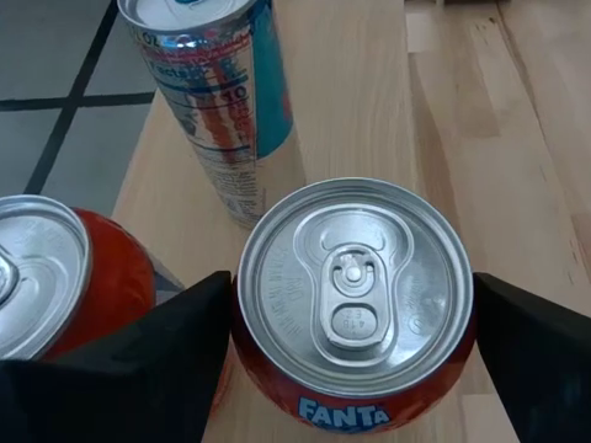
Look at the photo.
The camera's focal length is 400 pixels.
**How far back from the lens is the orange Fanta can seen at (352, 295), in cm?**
Estimated at 8.9 cm.

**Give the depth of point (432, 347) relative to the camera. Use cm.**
Depth: 8.2 cm.

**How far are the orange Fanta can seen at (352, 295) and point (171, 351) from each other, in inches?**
Straight line: 1.6 in.

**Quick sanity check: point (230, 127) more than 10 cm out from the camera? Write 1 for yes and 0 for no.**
1

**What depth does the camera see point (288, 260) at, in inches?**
It's 3.8 in away.

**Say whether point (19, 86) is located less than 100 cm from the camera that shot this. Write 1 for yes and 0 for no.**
0

